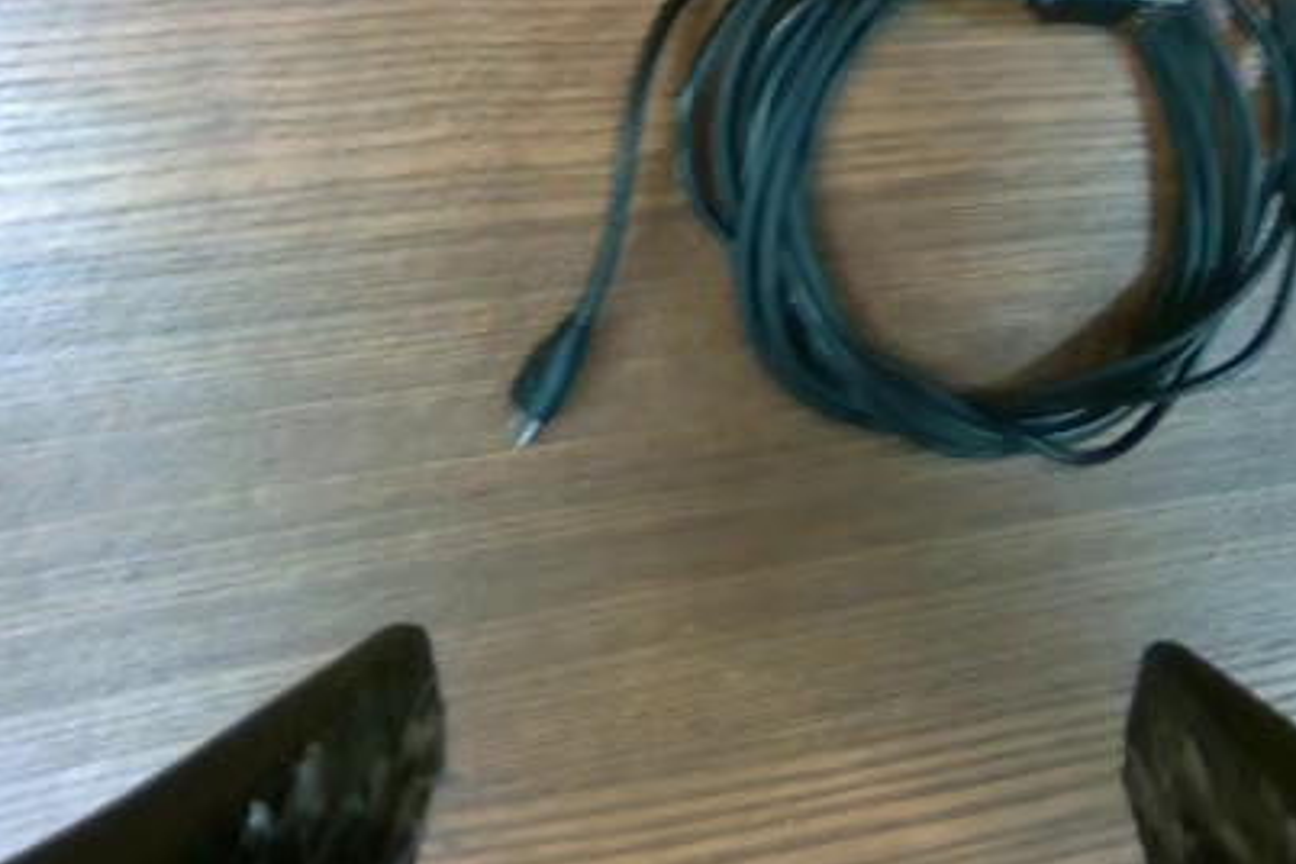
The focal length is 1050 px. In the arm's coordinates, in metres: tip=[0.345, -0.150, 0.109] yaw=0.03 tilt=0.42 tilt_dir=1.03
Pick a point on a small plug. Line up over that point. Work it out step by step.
Small plug: pixel (549, 375)
Going straight down, the gripper lands at: (652, 421)
Offset right in the picture ≈ -0.021 m
Offset up in the picture ≈ 0.011 m
Picture right, in the arm's axes = (cos(yaw), sin(yaw)) = (cos(0.03), sin(0.03)) = (1.000, 0.030)
Picture up, in the arm's axes = (-sin(yaw), cos(yaw)) = (-0.030, 1.000)
Move = offset right × picture right + offset up × picture up = -0.021 × (1.000, 0.030) + 0.011 × (-0.030, 1.000) = (-0.021, 0.010) m
New position = tip + move = (0.345, -0.150) + (-0.021, 0.010) = (0.324, -0.140) m
Length of the move = √((-0.021)² + 0.010²) = 0.023 m
Lined up already (within 0.02 m)? 0.023 ≥ 0.02, so no
